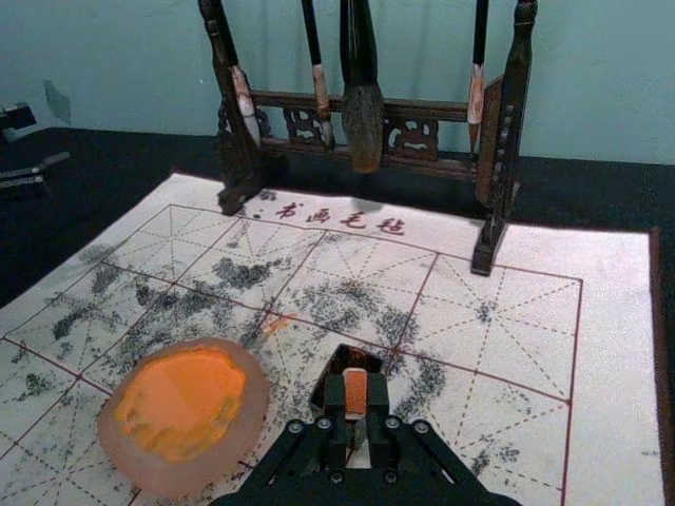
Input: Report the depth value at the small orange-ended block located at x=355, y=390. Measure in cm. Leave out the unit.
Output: 15.5
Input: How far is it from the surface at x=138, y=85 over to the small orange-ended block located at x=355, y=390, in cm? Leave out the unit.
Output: 59.7
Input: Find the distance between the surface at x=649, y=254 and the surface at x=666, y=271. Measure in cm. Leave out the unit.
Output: 1.6
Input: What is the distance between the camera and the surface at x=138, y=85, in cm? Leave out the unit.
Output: 58.9
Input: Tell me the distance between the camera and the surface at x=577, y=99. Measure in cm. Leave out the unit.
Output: 36.7
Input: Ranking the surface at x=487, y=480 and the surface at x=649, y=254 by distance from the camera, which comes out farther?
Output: surface at x=649, y=254
